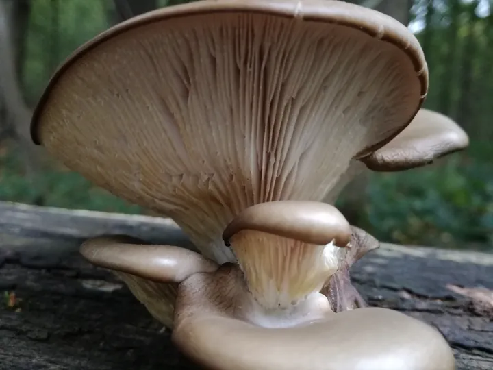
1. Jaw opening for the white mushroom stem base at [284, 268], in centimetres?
2.8
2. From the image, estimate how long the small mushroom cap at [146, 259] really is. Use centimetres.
4.2
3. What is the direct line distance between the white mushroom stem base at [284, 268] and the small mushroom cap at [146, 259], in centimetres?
4.2
